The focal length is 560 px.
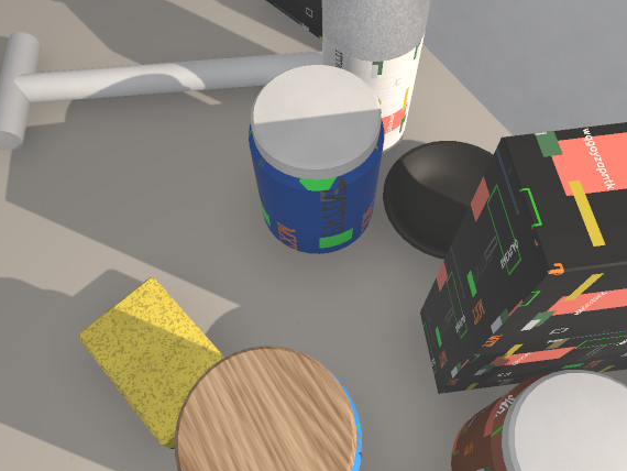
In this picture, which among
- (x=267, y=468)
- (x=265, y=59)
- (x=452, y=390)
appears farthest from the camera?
(x=265, y=59)

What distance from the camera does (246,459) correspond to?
0.761ft

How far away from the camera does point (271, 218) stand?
1.321 ft

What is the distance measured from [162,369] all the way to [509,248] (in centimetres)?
23.7

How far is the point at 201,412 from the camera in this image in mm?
241

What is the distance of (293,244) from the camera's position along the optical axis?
0.41m

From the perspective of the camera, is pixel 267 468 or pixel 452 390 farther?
pixel 452 390

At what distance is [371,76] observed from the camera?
1.218ft

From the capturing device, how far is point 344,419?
0.24m

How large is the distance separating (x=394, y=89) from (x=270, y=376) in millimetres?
228

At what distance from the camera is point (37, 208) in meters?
0.45

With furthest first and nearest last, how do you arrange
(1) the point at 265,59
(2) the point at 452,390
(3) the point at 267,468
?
1. (1) the point at 265,59
2. (2) the point at 452,390
3. (3) the point at 267,468

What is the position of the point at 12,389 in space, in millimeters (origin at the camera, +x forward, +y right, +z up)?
(384, -209, -107)

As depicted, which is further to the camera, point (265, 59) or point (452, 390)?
point (265, 59)

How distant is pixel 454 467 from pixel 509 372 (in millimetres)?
67

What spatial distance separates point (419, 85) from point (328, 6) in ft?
0.56

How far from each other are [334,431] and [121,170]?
12.42 inches

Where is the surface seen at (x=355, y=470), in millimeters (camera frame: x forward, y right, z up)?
(247, 19, -104)

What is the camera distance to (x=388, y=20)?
1.105ft

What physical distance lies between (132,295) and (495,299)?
246mm

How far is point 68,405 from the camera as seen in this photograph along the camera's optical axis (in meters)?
0.38

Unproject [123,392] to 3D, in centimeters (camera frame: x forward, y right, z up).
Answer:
(35.4, -12.1, -10.0)
